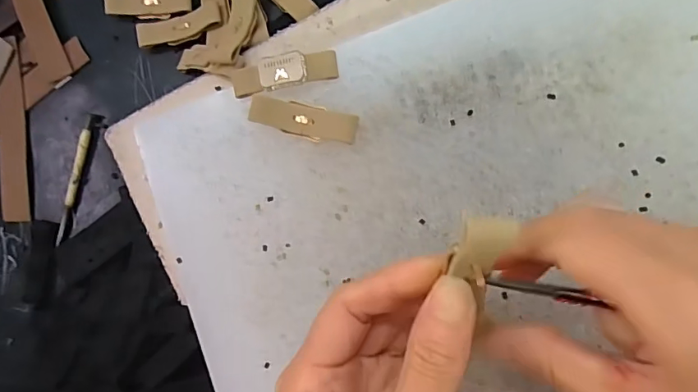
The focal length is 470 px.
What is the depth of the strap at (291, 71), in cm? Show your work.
Edges: (231, 82), (337, 60)
Real span parallel to the image plane ≈ 5.9 cm
Apparent span = √((337 - 231)² + (82 - 60)²) = 108 px
Depth = focal length · real span / apparent span = 470 · 5.9 / 108 = 25.7 cm
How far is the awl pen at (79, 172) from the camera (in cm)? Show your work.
Edges: (99, 114), (55, 244)
Real span parallel to the image plane ≈ 9.5 cm
Apparent span = √((99 - 55)² + (244 - 114)²) = 137 px
Depth = focal length · real span / apparent span = 470 · 9.5 / 137 = 32.6 cm
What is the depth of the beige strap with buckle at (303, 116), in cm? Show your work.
Edges: (249, 108), (356, 132)
Real span parallel to the image plane ≈ 6.0 cm
Apparent span = √((356 - 249)² + (132 - 108)²) = 110 px
Depth = focal length · real span / apparent span = 470 · 6.0 / 110 = 25.6 cm
